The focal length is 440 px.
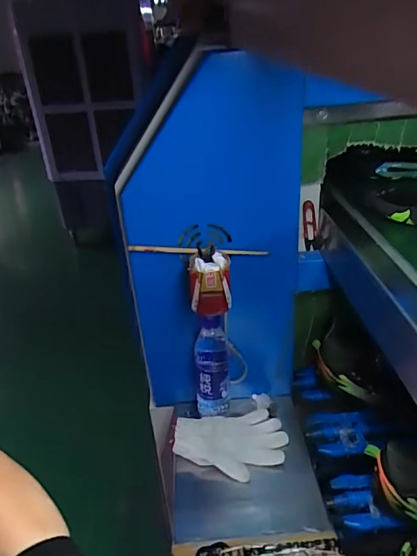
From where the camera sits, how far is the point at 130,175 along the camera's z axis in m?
0.708

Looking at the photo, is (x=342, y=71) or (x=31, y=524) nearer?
(x=31, y=524)

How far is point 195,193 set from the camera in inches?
27.33

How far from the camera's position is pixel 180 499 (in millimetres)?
1093

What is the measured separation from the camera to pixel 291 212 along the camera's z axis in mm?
715

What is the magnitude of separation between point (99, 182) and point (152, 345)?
6.681 ft

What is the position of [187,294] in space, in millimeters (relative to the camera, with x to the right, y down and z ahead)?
(-38, 30, 789)

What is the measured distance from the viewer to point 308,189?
72.2 centimetres

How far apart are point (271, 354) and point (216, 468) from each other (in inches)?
9.74

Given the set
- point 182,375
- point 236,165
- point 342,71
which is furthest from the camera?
point 182,375

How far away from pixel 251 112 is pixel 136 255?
304 millimetres

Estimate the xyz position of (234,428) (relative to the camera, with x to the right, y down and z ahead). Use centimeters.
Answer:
(4.8, 27.4, 80.6)

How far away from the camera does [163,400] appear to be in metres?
0.896

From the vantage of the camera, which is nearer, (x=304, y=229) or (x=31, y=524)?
(x=31, y=524)

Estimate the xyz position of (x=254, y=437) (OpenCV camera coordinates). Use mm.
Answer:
(82, 285, 795)

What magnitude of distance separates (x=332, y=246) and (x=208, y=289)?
0.803 ft

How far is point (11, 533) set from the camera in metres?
0.323

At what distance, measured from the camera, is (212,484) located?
108.7cm

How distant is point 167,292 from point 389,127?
0.450 metres

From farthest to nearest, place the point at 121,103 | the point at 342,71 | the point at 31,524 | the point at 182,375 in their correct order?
the point at 121,103
the point at 182,375
the point at 342,71
the point at 31,524

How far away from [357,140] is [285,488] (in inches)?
31.22

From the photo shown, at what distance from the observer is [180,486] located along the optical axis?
1095 millimetres

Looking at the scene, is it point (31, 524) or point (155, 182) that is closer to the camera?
point (31, 524)
